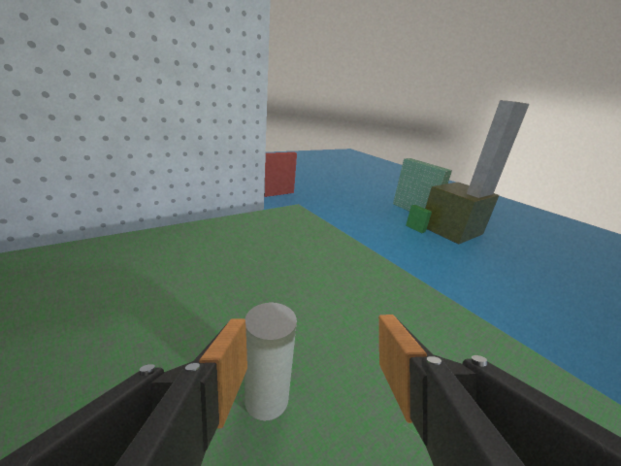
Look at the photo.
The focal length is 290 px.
What's the camera's distance to the point at (130, 246)?
a: 136.2 centimeters
b: 40.3 centimeters
c: 74.1 centimeters
d: 21.9 centimeters
Answer:
b
Camera distance of the cylinder at (269, 359)?
a: 30.9 centimeters
b: 18.6 centimeters
c: 11.2 centimeters
d: 6.7 centimeters
Answer:
b
I'm trying to figure out if the point at (412, 317) or the point at (72, 330) is closer to the camera. Which?
a: the point at (412, 317)
b: the point at (72, 330)
Answer:
b
What's the difference between how far the point at (237, 32) is and how far the point at (67, 140) is from the camera?
a: 5.2 centimeters
b: 8.0 centimeters
Answer:
b
